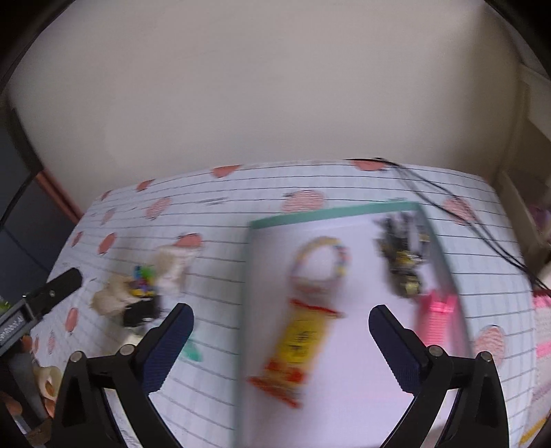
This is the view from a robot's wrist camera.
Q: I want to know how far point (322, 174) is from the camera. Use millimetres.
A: 349 millimetres
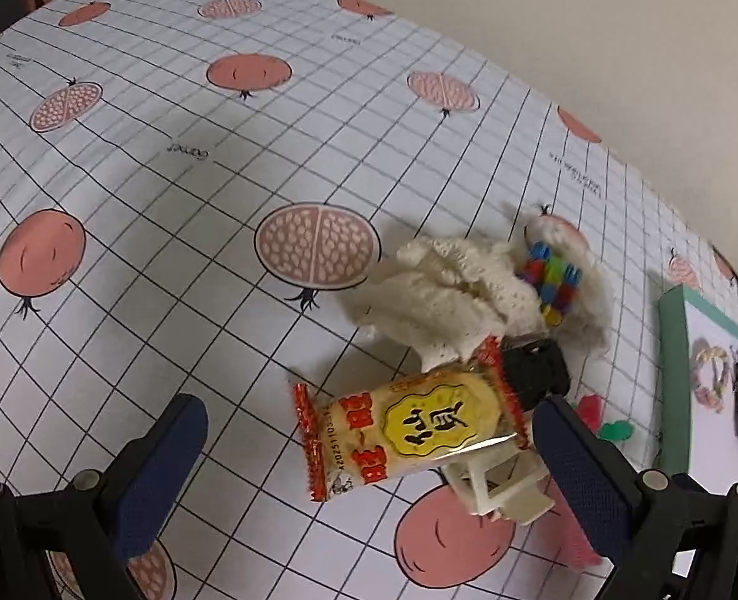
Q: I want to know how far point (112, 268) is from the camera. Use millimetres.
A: 182 millimetres
